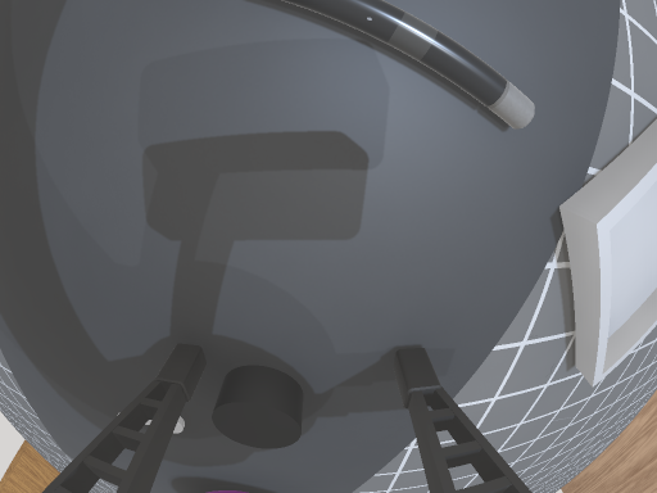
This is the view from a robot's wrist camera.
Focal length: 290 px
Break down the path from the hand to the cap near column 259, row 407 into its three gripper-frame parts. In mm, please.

11 mm left; 7 mm down; 15 mm back.

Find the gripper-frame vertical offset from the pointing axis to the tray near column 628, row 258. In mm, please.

34 mm up.

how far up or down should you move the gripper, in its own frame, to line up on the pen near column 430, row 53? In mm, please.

87 mm up.

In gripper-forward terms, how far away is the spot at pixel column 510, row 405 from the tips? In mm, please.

6 mm.

